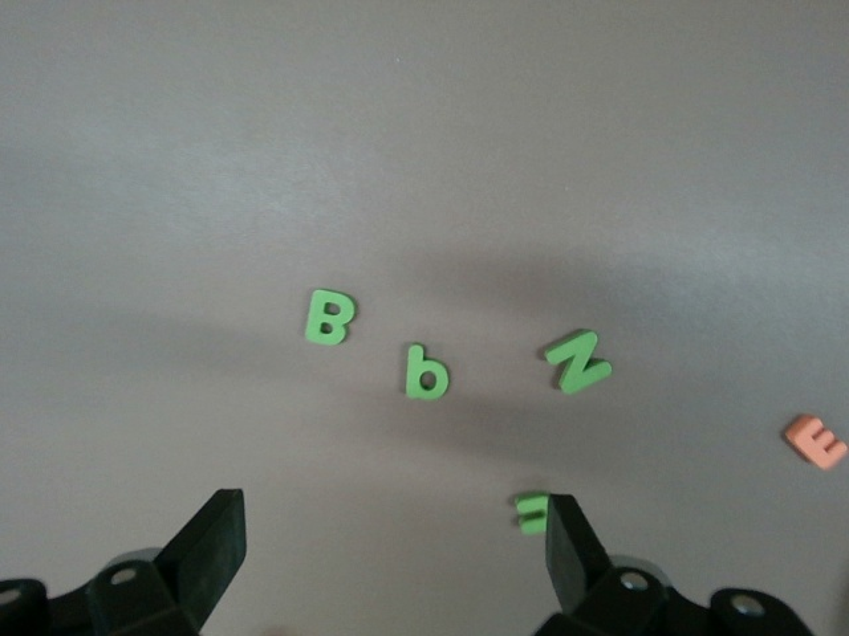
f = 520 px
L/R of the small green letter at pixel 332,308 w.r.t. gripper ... left
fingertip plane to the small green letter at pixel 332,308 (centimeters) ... 14.5
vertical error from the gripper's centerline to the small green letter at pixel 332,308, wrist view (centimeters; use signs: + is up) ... +5.9
